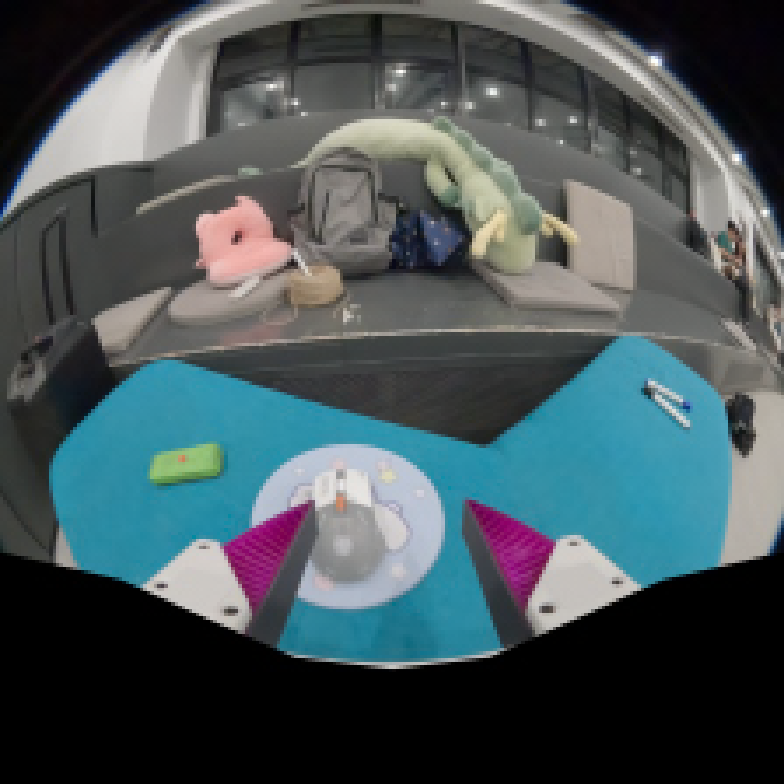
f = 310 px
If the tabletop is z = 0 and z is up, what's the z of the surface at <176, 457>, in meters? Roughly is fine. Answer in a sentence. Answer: Its height is 0.02 m.
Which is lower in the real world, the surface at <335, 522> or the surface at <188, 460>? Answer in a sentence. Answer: It's the surface at <188, 460>.
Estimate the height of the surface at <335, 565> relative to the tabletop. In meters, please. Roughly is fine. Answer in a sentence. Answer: It's 0.03 m up.
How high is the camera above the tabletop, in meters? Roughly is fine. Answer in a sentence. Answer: It's 0.29 m up.
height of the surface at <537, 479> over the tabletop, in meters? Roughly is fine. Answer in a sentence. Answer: Its height is 0.00 m.
